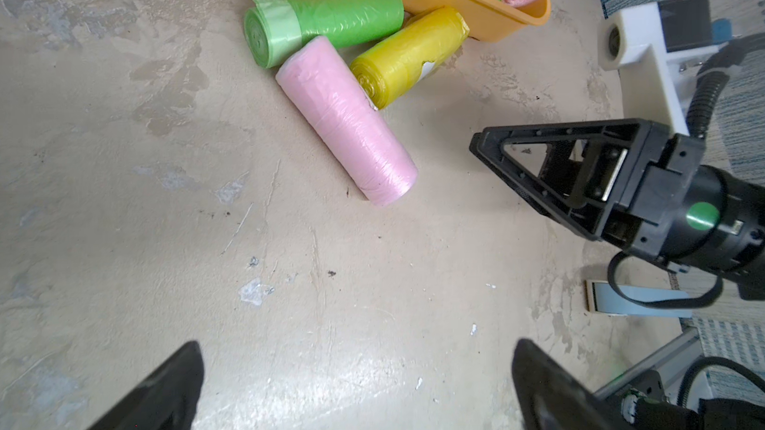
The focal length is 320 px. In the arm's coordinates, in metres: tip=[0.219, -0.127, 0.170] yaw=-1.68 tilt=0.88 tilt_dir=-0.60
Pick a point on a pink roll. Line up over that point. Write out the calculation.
Pink roll: at (319, 84)
Where the gripper would land: (252, 306)
Gap right in the picture: about 0.028 m
Gap up in the picture: about 0.149 m
Picture right, in the arm's axes = (cos(yaw), sin(yaw)) = (cos(-1.68), sin(-1.68)) = (-0.109, -0.994)
Picture up, in the arm's axes = (-sin(yaw), cos(yaw)) = (0.994, -0.109)
Move = gap right * picture right + gap up * picture up = 0.028 * (-0.109, -0.994) + 0.149 * (0.994, -0.109) = (0.145, -0.044) m
Goal = tip + move = (0.219, -0.127) + (0.145, -0.044) = (0.364, -0.171) m
Distance to move = sqrt(0.145^2 + (-0.044)^2) = 0.152 m
Lined up to begin with (within 0.02 m)? 0.152 >= 0.02, so no
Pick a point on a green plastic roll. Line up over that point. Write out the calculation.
Green plastic roll: at (360, 15)
Where the gripper would land: (252, 306)
Gap right in the picture: about 0.063 m
Gap up in the picture: about 0.221 m
Picture right, in the arm's axes = (cos(yaw), sin(yaw)) = (cos(-1.68), sin(-1.68)) = (-0.109, -0.994)
Picture up, in the arm's axes = (-sin(yaw), cos(yaw)) = (0.994, -0.109)
Move = gap right * picture right + gap up * picture up = 0.063 * (-0.109, -0.994) + 0.221 * (0.994, -0.109) = (0.213, -0.087) m
Goal = tip + move = (0.219, -0.127) + (0.213, -0.087) = (0.432, -0.214) m
Distance to move = sqrt(0.213^2 + (-0.087)^2) = 0.230 m
Lined up to begin with (within 0.02 m)? 0.230 >= 0.02, so no
